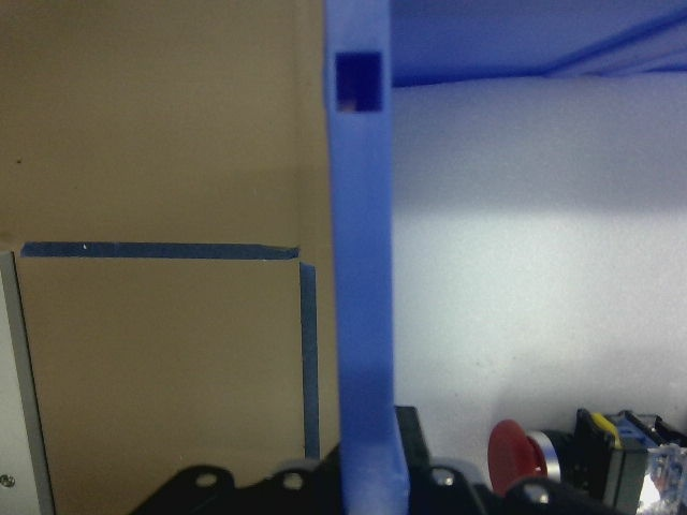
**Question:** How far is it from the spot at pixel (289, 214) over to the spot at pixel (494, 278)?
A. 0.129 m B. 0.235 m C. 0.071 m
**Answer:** A.

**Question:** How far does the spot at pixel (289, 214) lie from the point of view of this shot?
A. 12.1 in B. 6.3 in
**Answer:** A.

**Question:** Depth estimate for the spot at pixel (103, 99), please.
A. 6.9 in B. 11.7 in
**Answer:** B.

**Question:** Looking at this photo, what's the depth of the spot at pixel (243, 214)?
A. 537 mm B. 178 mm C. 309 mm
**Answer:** C.

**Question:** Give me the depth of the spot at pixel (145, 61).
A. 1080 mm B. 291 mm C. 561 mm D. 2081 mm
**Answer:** B.

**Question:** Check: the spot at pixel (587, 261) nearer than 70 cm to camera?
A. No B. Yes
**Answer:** B.

